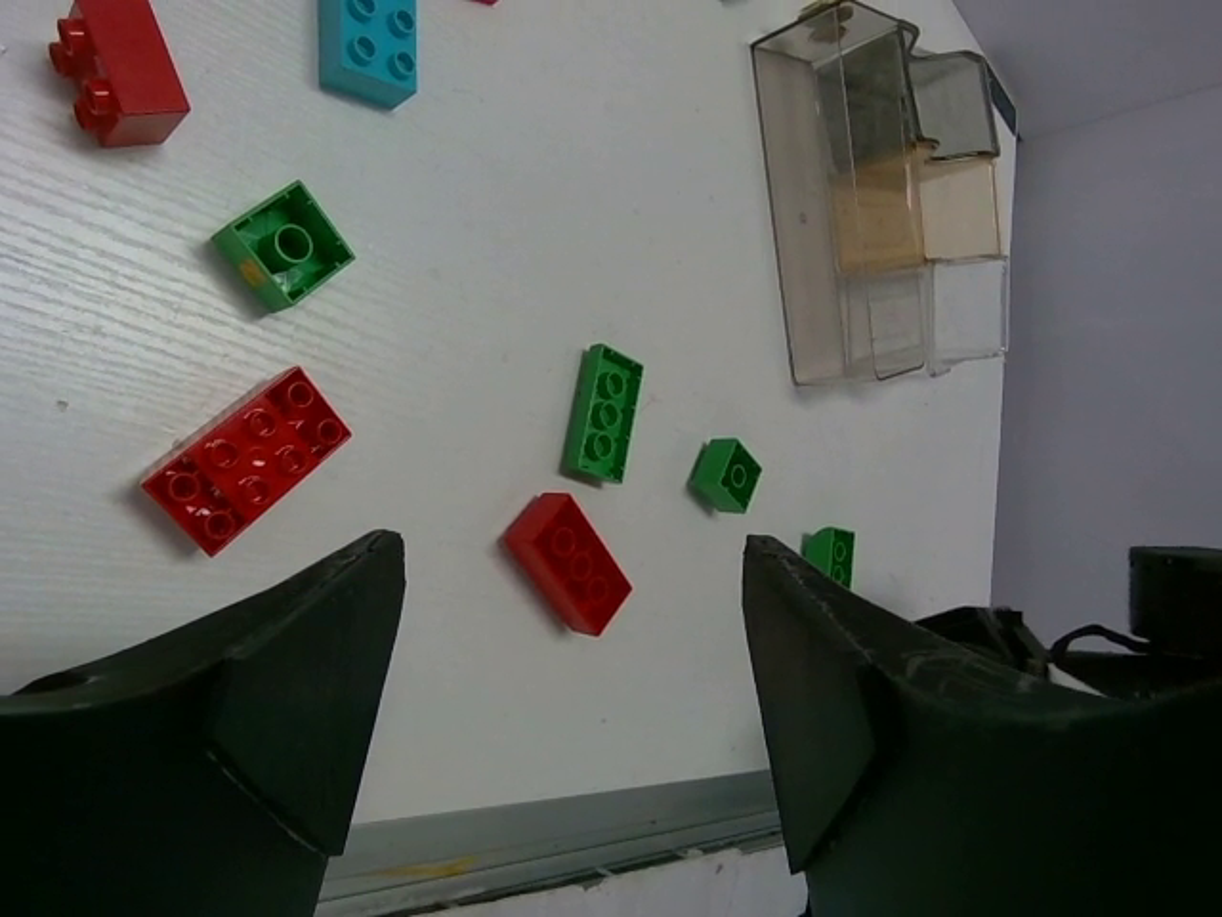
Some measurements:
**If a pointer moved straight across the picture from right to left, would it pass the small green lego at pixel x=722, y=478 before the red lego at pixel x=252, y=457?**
yes

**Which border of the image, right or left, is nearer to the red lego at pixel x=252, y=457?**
left

